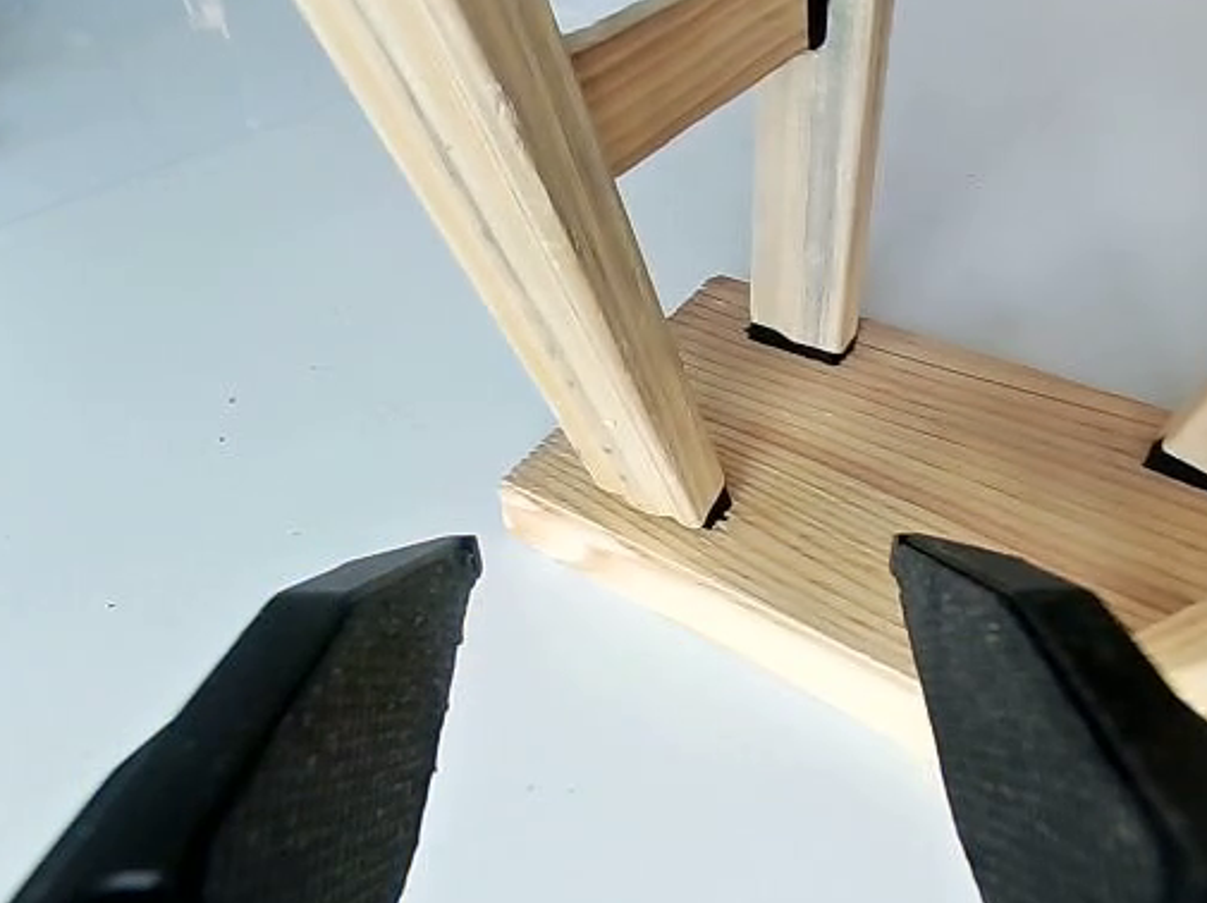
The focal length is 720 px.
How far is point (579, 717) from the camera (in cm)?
19.8
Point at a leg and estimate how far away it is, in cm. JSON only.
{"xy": [818, 106], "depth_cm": 20.6}
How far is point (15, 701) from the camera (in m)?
0.210
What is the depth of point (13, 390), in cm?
30.1
